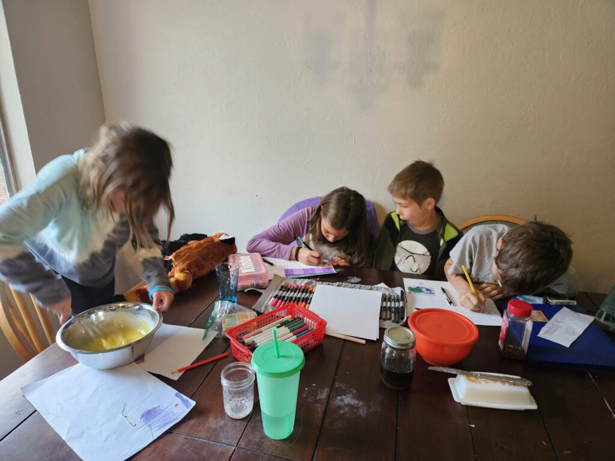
Between the red plastic basket at pixel (269, 319) and the green plastic tumbler at pixel (277, 385), which is nearer the lens?
green plastic tumbler
Find the distance between the stainless steel mixing bowl at pixel (97, 322) and the camera. (Unit: m) No need to be exact. Just the number.
1.0
Is the stuffed fox toy at pixel (191, 263) more distant from the camera than 1.9 m?
No.
What's the distance from my viewpoint to the butter knife at pixel (483, 375)? (Unit: m) No need to be exact. Just the number.
0.9
Need depth of the point at (557, 119) from the camera. (Unit: m) No need to be exact. Just the number.
1.7
Could you estimate how far the point at (563, 205) is from the camera? (Unit: m) No need to be exact. Just the number.
1.8
